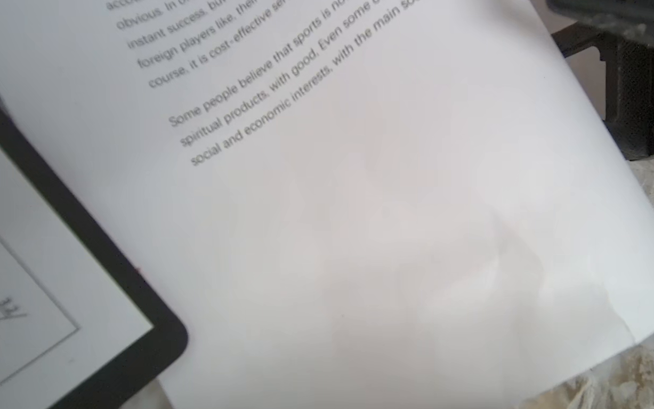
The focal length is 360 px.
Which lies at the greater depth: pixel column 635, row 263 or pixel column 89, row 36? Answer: pixel column 89, row 36
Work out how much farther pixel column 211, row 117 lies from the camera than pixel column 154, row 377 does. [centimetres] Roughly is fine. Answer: 3
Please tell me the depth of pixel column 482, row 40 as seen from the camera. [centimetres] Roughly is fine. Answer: 11
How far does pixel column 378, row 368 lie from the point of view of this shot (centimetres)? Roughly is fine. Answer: 10
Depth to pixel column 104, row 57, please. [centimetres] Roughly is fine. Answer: 12
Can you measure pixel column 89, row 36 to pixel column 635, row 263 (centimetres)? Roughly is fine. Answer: 17
